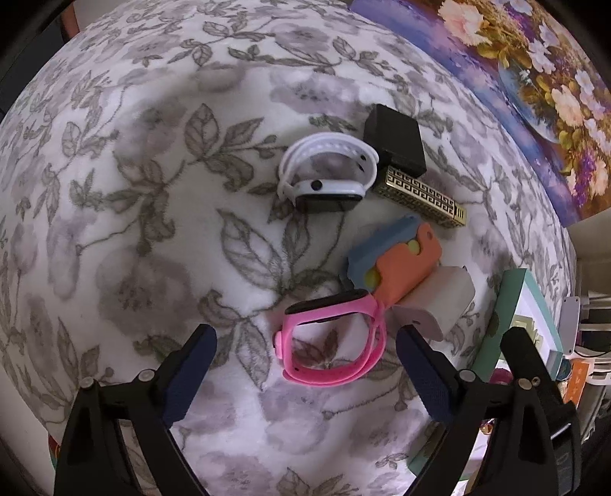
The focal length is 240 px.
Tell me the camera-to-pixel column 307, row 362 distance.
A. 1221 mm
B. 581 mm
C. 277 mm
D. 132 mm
D
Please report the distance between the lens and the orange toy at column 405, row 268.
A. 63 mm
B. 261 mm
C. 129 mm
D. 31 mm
C
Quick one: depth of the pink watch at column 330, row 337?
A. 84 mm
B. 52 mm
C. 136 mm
C
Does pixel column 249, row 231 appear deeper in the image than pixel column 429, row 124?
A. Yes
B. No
B
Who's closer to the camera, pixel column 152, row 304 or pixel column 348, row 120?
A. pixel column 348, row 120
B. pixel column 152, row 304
B
